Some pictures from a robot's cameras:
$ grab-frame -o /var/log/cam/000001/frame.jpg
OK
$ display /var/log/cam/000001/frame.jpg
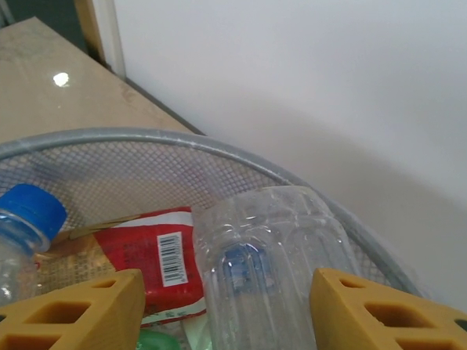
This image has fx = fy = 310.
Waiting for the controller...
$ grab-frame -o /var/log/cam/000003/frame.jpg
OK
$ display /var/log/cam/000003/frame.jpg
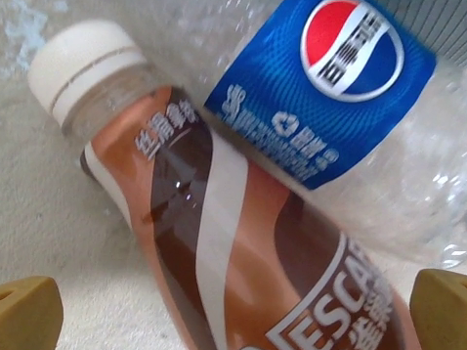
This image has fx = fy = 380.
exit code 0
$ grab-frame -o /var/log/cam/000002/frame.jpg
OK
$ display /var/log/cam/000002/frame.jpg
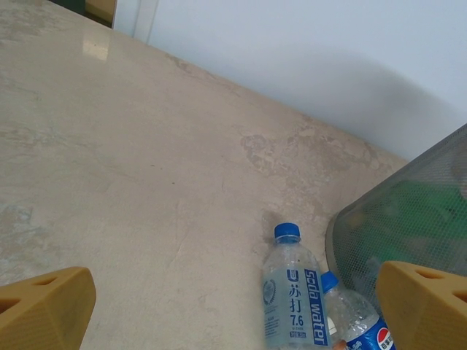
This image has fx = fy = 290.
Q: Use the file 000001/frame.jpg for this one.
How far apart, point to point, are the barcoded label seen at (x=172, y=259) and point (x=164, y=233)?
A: Roughly 1.6 centimetres.
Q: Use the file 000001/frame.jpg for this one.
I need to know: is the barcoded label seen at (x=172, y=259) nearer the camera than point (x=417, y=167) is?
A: Yes
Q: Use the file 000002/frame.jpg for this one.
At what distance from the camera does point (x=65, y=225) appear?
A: Its depth is about 28.5 centimetres.
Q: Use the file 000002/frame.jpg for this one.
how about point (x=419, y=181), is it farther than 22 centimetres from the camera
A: Yes
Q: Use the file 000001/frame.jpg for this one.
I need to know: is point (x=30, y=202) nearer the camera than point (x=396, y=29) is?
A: Yes
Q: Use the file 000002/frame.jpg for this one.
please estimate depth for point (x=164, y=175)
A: I'd say 36.9 centimetres.
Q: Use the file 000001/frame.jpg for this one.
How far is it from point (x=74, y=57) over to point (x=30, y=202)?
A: The distance is about 56.6 centimetres.
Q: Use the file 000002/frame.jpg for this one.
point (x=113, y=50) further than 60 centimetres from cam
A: No
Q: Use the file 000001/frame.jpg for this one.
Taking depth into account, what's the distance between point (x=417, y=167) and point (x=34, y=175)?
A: Approximately 34.3 centimetres.
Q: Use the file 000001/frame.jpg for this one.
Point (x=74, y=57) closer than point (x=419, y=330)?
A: No
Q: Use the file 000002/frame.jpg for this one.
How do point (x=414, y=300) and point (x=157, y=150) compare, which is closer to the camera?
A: Point (x=414, y=300), it seems.
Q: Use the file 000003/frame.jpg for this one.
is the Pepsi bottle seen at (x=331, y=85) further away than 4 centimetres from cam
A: Yes
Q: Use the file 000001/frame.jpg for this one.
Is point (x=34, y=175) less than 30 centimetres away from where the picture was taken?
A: Yes
